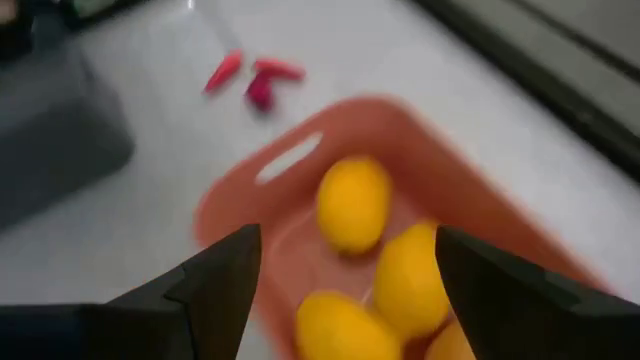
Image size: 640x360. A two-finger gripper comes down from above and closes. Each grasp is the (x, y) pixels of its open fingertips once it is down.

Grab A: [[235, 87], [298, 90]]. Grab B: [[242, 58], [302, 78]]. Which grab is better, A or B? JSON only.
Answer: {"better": "A", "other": "blocked"}

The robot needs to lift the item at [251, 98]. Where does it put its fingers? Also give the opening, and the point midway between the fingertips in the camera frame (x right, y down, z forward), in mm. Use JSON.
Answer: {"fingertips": [[255, 123], [280, 55]], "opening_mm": 88, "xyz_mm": [-52, -92, 319]}

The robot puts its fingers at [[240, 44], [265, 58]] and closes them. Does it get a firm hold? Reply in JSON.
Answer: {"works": false, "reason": "misses"}

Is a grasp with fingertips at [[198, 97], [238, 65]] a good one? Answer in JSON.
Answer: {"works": false, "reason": "finger_hits_object"}

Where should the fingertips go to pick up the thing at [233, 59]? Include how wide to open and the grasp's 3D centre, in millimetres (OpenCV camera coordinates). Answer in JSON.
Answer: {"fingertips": [[216, 64], [235, 84]], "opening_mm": 40, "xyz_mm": [-99, -112, 336]}

